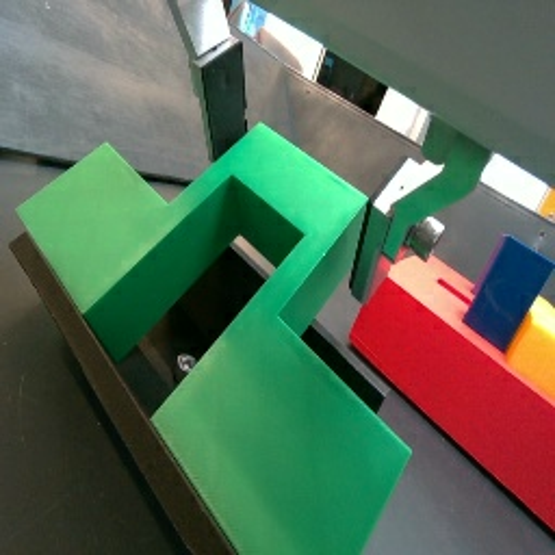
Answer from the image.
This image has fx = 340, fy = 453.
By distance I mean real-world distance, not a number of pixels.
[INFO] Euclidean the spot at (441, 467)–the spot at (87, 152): 31.7 centimeters
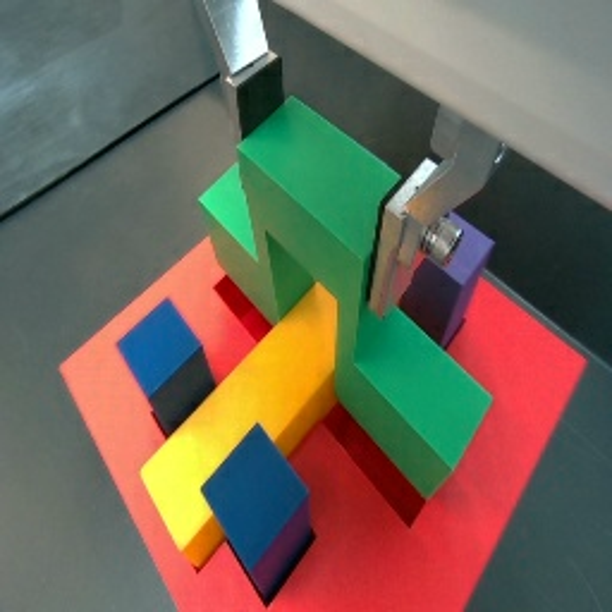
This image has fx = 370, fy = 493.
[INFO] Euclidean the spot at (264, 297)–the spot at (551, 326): 23.3 centimeters
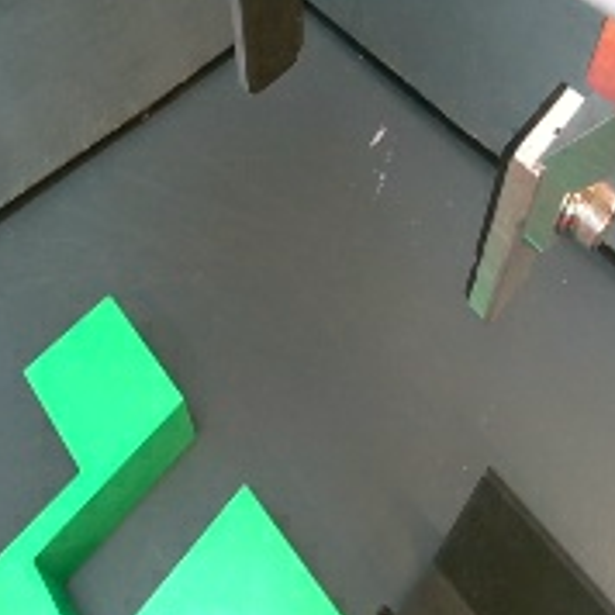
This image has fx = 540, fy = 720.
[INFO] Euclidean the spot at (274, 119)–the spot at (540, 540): 25.1 centimeters
